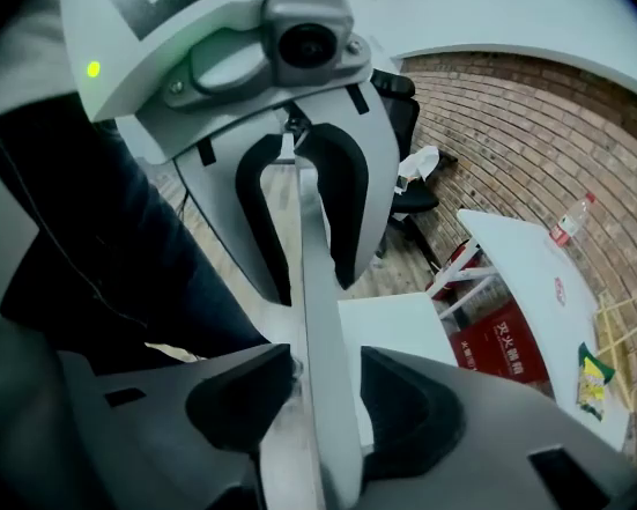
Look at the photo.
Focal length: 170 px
The spot at (438, 224) sits 1066 mm from the camera.
Comparing the spot at (410, 274) and the spot at (472, 293), the smaller distance from the camera belongs to the spot at (472, 293).
The real-world distance between the spot at (410, 274) and the spot at (474, 303) is approximately 437 mm.
